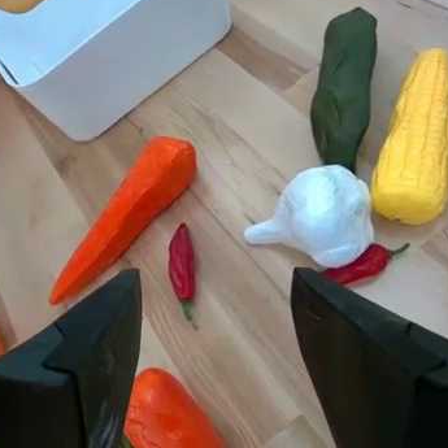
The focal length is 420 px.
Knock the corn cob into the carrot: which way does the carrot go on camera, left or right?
left

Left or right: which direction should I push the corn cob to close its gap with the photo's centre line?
left

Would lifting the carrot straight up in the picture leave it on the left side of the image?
yes

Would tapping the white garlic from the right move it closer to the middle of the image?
yes

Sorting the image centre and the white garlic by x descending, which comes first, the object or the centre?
the object

